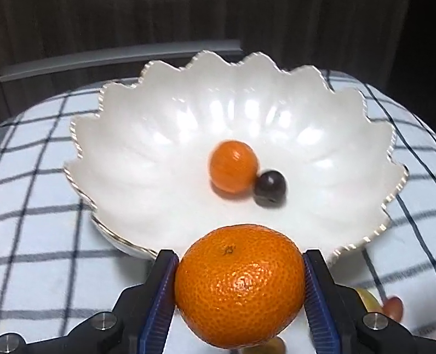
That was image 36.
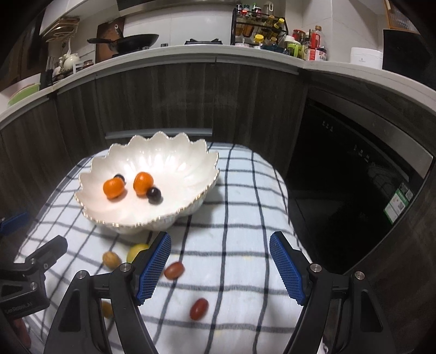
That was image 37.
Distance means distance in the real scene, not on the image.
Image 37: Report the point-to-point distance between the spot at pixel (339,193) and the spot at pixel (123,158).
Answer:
62.1 centimeters
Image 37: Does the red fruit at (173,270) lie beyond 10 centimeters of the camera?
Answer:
yes
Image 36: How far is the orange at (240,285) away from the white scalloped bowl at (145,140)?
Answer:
26.5 centimeters
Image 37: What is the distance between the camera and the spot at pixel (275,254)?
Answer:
10.3 centimeters
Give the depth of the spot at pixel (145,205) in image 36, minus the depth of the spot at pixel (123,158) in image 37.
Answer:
-6.9 centimeters
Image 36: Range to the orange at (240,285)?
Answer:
9.7 centimeters
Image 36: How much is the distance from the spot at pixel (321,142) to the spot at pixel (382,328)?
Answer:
29.2 centimeters
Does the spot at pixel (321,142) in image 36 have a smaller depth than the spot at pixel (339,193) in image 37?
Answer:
yes
